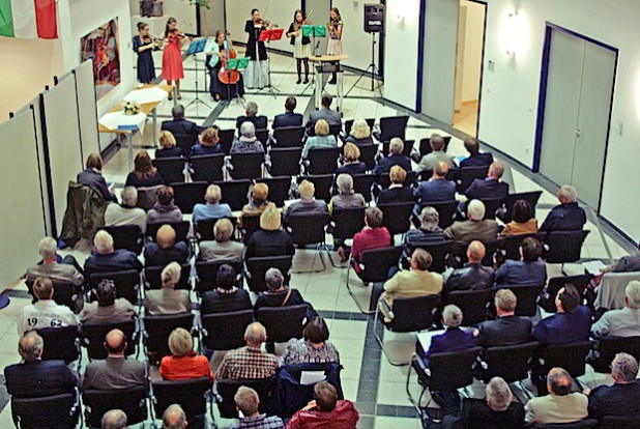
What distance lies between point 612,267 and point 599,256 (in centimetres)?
238

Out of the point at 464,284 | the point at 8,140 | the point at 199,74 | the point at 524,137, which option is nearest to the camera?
the point at 464,284

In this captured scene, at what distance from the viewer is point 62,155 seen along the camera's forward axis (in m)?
11.9

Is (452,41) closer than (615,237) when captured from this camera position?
No

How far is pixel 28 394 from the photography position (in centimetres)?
701

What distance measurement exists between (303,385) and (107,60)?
973 centimetres

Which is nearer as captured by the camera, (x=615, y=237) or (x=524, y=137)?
(x=615, y=237)

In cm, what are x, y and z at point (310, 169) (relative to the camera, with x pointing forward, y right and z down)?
(1248, -14, -65)

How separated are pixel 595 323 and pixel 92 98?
330 inches

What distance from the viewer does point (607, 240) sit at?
1178 centimetres

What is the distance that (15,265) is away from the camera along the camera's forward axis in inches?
411

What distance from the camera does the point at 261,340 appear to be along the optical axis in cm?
723

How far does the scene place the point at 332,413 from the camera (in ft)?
21.3

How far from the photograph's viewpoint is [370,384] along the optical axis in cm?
848

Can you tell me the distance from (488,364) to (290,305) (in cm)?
193

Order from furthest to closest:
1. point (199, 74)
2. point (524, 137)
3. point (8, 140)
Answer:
point (199, 74)
point (524, 137)
point (8, 140)

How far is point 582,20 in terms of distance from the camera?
41.1 feet

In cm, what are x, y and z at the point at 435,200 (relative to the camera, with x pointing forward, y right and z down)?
(1088, 144, -17)

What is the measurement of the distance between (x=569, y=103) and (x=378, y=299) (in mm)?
5568

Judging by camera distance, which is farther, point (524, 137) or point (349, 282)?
point (524, 137)

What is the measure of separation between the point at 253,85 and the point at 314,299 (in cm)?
1016

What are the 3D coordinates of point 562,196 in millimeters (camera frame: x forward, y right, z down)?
(9945, 2776, -207)

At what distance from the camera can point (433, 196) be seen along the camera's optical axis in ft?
35.7
